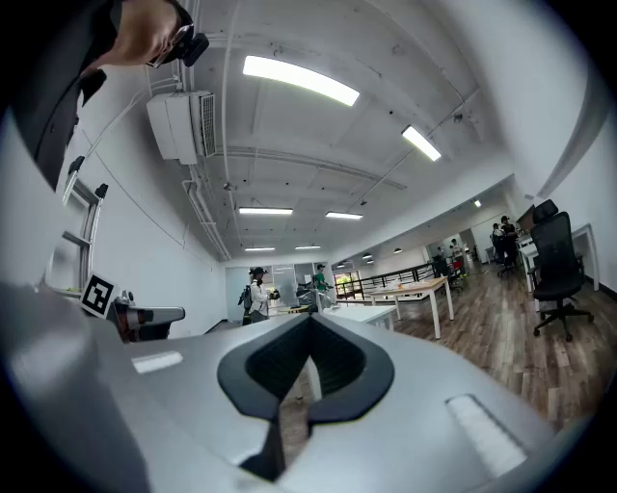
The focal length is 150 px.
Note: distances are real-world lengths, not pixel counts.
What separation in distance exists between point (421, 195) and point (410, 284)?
2.82 metres

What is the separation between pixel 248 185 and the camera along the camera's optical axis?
329.6 cm

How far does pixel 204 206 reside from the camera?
2408 mm

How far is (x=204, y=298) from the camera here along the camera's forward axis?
141.66 inches

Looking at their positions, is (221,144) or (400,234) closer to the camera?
(221,144)

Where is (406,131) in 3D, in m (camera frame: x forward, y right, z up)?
(1.532, 1.339, 1.596)

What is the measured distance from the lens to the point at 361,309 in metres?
1.35

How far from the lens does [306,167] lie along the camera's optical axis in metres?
3.06

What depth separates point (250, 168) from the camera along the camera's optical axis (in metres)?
2.79

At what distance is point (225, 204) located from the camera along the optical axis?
3818 mm

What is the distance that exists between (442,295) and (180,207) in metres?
7.02

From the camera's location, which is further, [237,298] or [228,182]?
[237,298]

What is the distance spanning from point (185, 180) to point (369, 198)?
15.763ft

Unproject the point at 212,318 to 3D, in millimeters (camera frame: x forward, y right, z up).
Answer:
(3890, -3263, -2460)

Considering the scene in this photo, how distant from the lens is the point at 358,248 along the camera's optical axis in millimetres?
6105

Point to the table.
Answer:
(359, 313)

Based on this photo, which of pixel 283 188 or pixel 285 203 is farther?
pixel 285 203

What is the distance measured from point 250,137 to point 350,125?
1.70m
